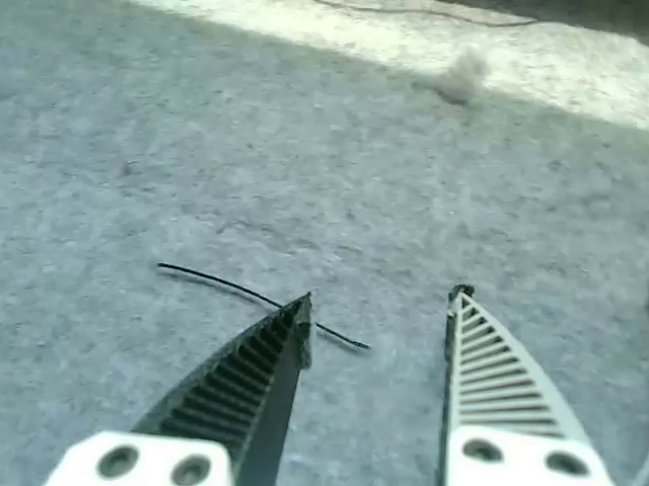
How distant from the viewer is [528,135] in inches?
9.81

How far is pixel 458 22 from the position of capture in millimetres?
287

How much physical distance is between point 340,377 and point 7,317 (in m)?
0.169

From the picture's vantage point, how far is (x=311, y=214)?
9.40 inches

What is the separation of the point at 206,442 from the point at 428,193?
0.184 m

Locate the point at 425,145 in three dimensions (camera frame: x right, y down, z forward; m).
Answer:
(0.056, -0.054, 0.251)

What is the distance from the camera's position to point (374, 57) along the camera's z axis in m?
0.281

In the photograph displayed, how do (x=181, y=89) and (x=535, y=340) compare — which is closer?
(x=535, y=340)

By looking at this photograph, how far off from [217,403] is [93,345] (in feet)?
0.508

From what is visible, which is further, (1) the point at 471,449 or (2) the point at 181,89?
(2) the point at 181,89

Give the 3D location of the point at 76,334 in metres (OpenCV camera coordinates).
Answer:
(-0.119, 0.044, 0.222)

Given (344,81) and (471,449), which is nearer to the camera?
(471,449)

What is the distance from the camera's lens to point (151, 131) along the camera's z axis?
10.63 inches

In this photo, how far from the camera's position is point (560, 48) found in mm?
273

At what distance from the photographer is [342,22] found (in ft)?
0.968

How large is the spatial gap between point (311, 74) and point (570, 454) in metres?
0.251

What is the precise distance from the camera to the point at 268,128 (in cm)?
26.5
